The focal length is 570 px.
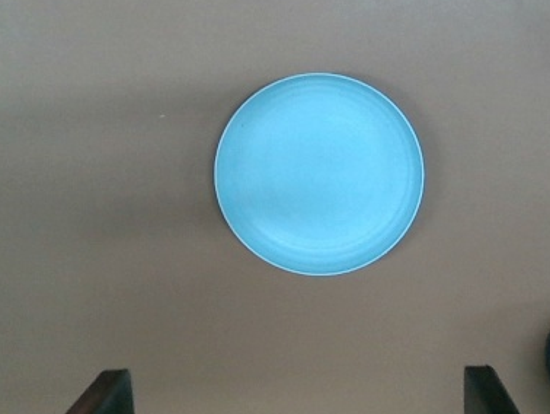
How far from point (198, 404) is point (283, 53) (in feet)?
1.295

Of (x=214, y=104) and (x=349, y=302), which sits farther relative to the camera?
(x=349, y=302)

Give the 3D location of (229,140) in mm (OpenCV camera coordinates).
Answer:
(-43, -64, 548)

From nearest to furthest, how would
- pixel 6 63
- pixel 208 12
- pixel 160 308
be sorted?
pixel 208 12 < pixel 6 63 < pixel 160 308

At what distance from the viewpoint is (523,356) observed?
59.3 cm

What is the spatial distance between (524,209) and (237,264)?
29.8 centimetres

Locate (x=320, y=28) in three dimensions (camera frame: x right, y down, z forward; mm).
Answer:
(43, -166, 515)

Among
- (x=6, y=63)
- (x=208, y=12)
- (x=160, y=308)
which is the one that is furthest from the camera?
(x=160, y=308)

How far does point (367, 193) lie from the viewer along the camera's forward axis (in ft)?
1.819

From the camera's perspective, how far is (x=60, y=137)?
1.891ft

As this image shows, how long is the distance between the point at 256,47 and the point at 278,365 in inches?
13.26

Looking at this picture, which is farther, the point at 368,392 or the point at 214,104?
the point at 368,392

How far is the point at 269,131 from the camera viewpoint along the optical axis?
548 mm

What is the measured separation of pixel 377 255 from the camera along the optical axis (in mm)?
559

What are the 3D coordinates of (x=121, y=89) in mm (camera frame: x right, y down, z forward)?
(-147, -113, 555)

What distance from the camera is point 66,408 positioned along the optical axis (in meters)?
0.671

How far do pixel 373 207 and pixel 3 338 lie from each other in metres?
0.425

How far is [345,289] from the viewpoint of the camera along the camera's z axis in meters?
0.592

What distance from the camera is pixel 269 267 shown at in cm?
59.4

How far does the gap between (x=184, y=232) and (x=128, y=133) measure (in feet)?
0.371

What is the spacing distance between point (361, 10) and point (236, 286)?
0.305 meters

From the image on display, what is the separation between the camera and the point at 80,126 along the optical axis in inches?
22.45
